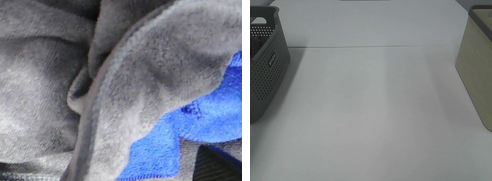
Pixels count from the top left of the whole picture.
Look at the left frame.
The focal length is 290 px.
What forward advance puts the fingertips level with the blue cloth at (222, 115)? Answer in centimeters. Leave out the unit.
4.0
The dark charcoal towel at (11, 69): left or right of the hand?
left
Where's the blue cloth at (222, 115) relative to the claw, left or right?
right
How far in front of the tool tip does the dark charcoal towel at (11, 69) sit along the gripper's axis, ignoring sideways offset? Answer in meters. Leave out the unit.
0.041
